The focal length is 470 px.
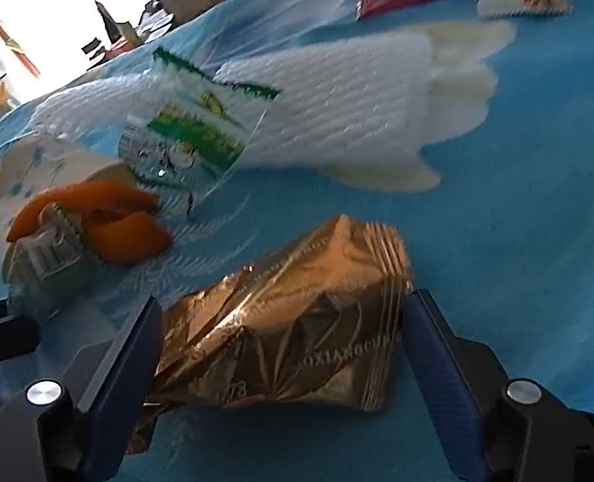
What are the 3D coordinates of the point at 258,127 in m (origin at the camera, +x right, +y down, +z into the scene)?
(-0.017, -0.049, 0.198)

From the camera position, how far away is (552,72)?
166 millimetres

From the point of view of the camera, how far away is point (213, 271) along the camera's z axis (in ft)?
0.596

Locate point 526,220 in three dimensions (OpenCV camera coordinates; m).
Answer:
(0.074, -0.005, 0.138)

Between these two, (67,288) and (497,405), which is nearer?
(497,405)

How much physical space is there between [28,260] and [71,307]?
3.1 centimetres

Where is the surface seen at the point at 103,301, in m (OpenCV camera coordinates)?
(-0.087, 0.029, 0.199)

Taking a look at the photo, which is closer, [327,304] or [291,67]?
[327,304]

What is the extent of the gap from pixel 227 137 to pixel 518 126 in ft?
0.380

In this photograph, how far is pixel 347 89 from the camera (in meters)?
0.185

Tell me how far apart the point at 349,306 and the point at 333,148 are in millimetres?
82

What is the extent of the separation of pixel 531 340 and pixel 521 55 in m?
0.128

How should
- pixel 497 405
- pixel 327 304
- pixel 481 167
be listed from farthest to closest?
1. pixel 481 167
2. pixel 327 304
3. pixel 497 405

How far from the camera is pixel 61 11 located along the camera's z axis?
324.4 cm

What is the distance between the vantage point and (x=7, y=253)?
19.9 cm

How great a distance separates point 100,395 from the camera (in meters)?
0.080

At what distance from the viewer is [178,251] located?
19.8 cm

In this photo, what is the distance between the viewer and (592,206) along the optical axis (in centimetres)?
13.0

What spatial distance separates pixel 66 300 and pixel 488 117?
205mm

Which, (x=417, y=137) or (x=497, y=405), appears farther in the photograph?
(x=417, y=137)

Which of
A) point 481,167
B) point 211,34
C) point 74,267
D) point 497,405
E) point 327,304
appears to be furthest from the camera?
point 211,34

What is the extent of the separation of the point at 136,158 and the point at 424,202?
12.3cm

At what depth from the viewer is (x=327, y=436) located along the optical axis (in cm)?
12.7
